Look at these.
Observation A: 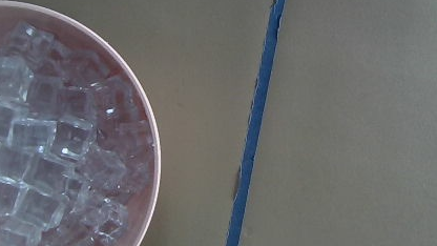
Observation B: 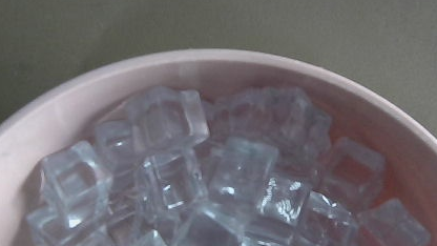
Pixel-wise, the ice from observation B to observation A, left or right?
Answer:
Left
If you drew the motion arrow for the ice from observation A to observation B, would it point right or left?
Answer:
Right
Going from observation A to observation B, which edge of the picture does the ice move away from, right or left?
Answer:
Left
